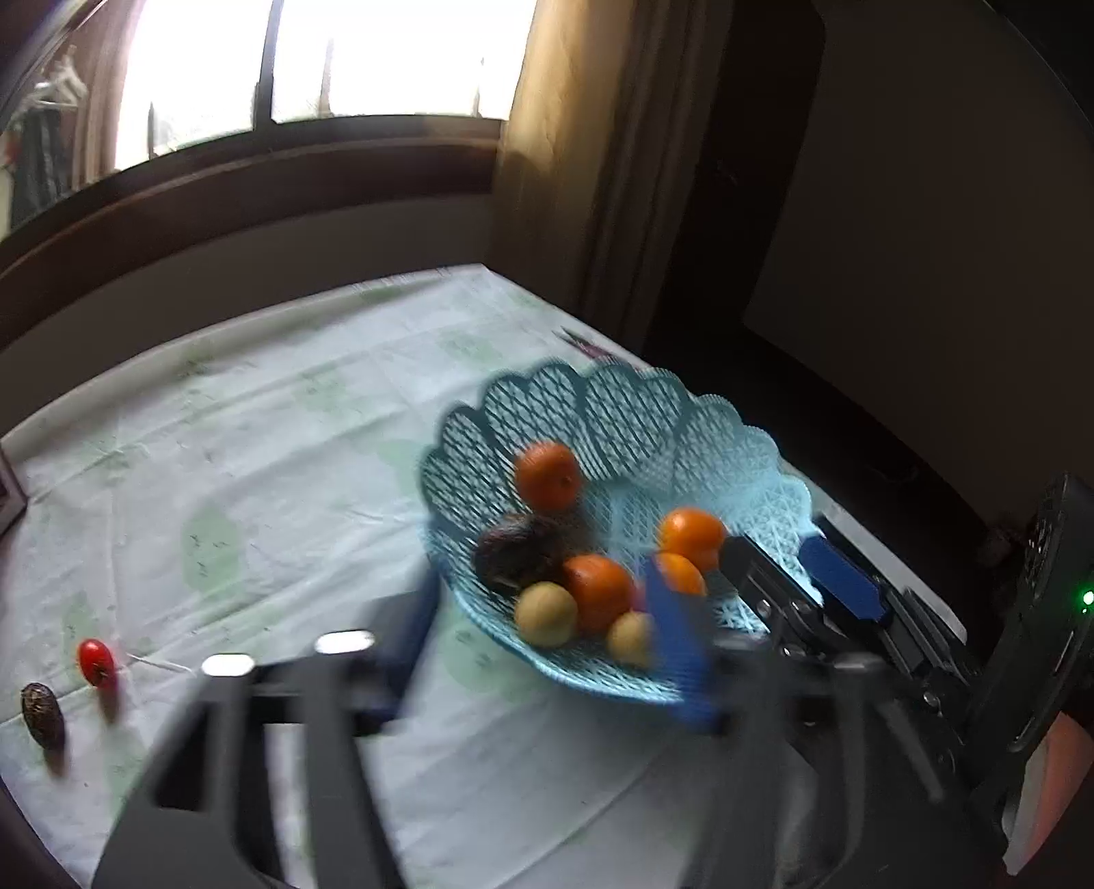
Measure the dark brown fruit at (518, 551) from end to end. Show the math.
Real size ≈ 3.4 cm
Edges: (515, 594), (521, 514)
Size in the image = sqrt((521 - 515)^2 + (594 - 514)^2) = 80 px
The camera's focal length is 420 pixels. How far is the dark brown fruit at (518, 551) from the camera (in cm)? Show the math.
Depth = focal length * real size / size in the image = 420 * 3.4 / 80 = 17.9 cm
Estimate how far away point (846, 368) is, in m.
1.861
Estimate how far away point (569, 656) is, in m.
0.161
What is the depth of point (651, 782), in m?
0.141
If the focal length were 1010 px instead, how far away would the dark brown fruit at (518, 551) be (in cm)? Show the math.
Depth = focal length * real size / size in the image = 1010 * 3.4 / 80 = 42.9 cm
